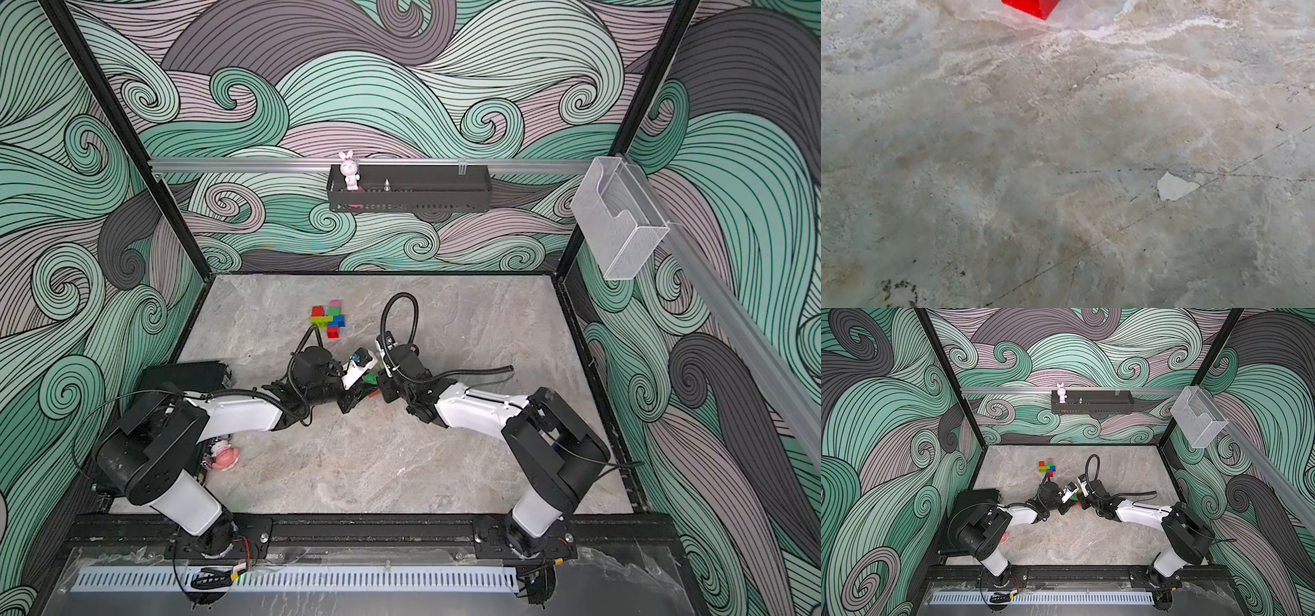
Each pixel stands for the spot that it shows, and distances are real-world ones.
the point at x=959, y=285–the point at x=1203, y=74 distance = 0.171m
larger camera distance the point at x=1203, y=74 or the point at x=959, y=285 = the point at x=1203, y=74
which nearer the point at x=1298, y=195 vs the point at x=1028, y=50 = the point at x=1298, y=195
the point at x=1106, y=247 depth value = 0.198m
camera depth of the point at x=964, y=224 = 0.212m
